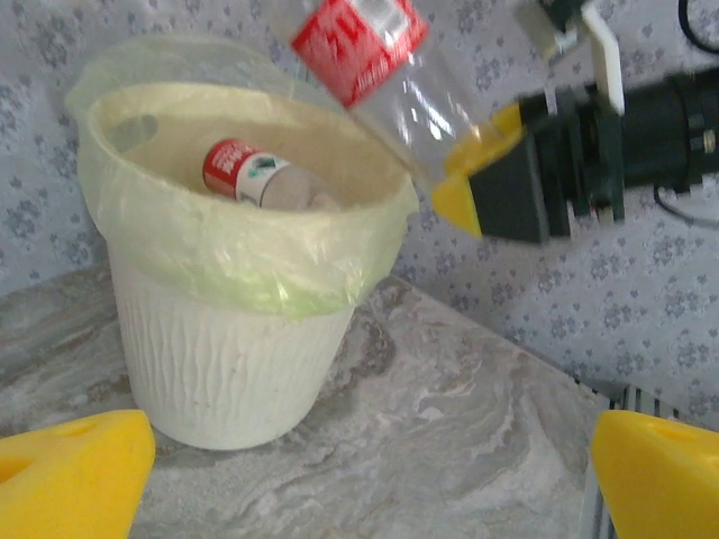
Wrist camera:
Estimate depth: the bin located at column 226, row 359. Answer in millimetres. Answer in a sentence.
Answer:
From the viewpoint of this photo, the bin located at column 226, row 359 is 354 millimetres away.
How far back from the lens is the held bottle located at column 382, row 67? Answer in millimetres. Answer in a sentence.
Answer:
The camera depth at the held bottle located at column 382, row 67 is 224 millimetres.
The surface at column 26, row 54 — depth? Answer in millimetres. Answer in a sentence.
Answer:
The estimated depth of the surface at column 26, row 54 from the camera is 438 millimetres.
